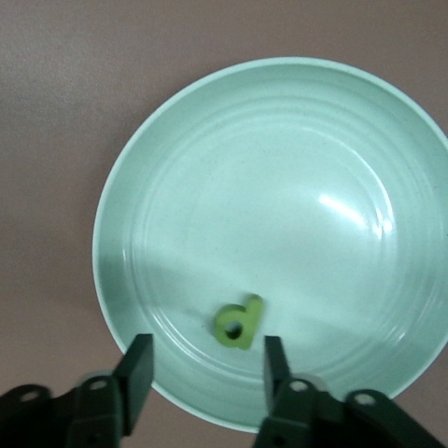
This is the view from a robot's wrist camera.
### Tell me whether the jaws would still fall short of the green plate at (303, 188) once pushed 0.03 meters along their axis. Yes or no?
yes

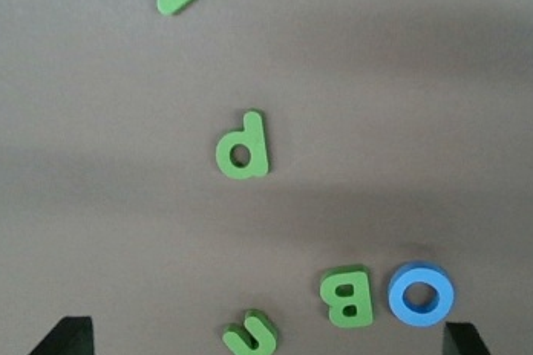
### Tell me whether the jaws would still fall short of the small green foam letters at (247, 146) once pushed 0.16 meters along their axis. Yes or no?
no

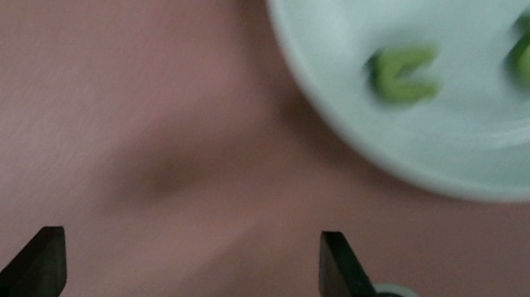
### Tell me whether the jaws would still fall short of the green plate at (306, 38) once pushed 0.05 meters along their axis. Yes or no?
no

